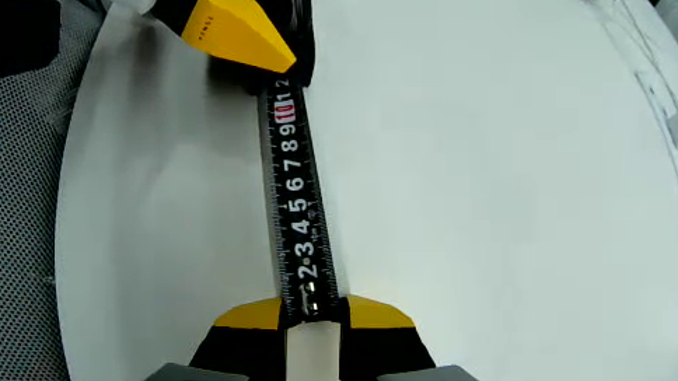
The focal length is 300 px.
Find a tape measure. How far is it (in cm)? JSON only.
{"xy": [308, 292], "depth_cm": 10.6}
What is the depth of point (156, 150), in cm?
15.5
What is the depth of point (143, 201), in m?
0.144
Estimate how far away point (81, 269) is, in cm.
12.7
